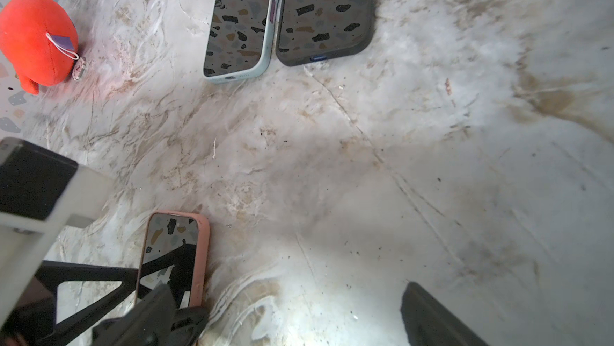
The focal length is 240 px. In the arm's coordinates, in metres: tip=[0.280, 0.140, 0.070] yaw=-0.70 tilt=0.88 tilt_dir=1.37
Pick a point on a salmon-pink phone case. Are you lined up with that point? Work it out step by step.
Salmon-pink phone case: pixel (175, 229)
Going straight down, the gripper lands at: (333, 275)
Gap right in the image ≈ -0.133 m
Gap up in the image ≈ 0.026 m
Image right, in the arm's axes = (cos(yaw), sin(yaw)) = (cos(-0.70), sin(-0.70)) = (0.765, -0.644)
Image up, in the arm's axes = (-sin(yaw), cos(yaw)) = (0.644, 0.765)
Move = gap right × image right + gap up × image up = -0.133 × (0.765, -0.644) + 0.026 × (0.644, 0.765) = (-0.085, 0.106) m
Goal = tip + move = (0.280, 0.140) + (-0.085, 0.106) = (0.195, 0.246) m
Distance to move = √((-0.085)² + 0.106²) = 0.136 m
Lined up (within 0.02 m)? 0.136 ≥ 0.02, so no
